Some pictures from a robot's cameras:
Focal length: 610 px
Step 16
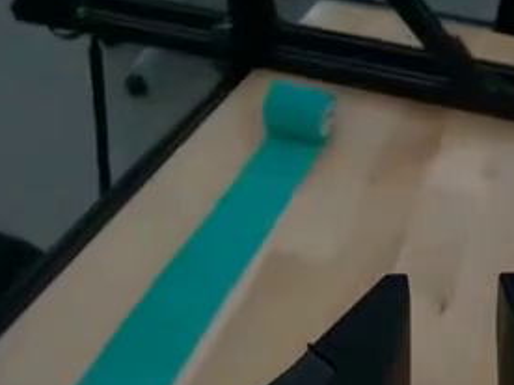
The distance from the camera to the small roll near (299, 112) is 20.1 in.
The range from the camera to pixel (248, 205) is 18.3 in.
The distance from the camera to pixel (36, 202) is 65.7 in.
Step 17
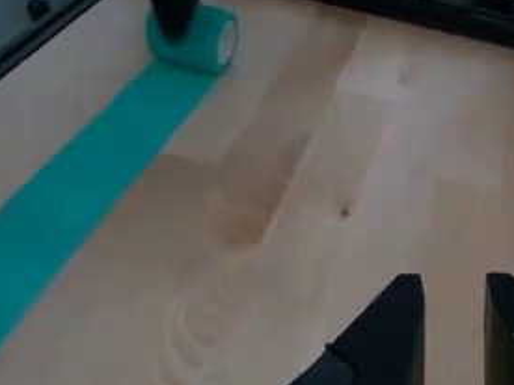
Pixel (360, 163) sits 15.1 in from the camera.
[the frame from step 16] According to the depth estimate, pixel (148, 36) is 26.3 in from the camera.
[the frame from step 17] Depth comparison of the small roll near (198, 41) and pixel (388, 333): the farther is the small roll near (198, 41).
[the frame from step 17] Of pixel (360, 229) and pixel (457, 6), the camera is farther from pixel (457, 6).
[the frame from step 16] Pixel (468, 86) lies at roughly 21.3 in from the camera.
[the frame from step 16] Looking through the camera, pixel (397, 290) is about 3.7 in away.
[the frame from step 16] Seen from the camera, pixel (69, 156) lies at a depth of 71.4 in.
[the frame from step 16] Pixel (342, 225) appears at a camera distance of 17.4 in.
